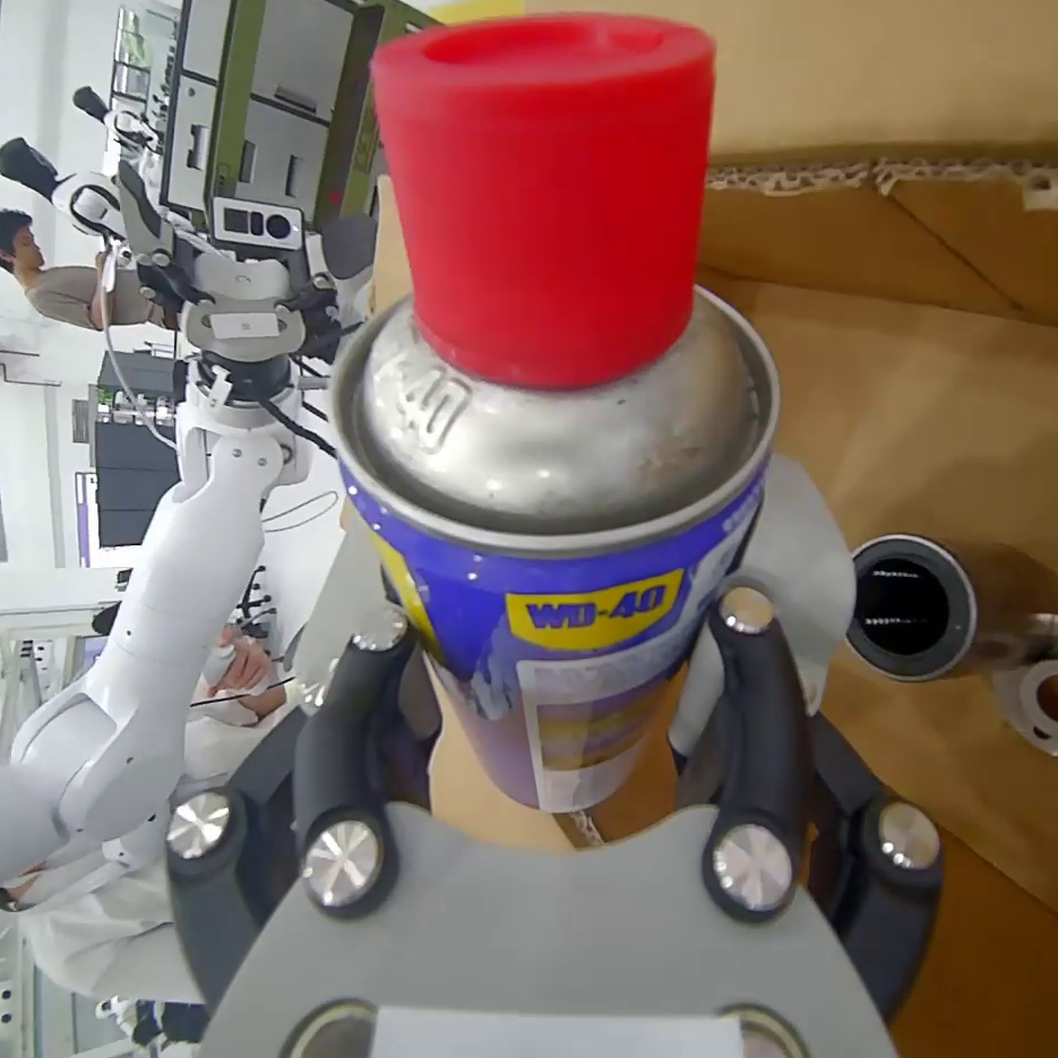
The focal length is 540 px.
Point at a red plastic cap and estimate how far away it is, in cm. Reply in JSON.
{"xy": [548, 146], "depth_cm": 4.5}
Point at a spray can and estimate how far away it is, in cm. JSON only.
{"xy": [558, 424], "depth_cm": 6.3}
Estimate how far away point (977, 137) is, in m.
0.09
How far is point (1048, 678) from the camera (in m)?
0.19
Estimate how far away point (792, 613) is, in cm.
9.1
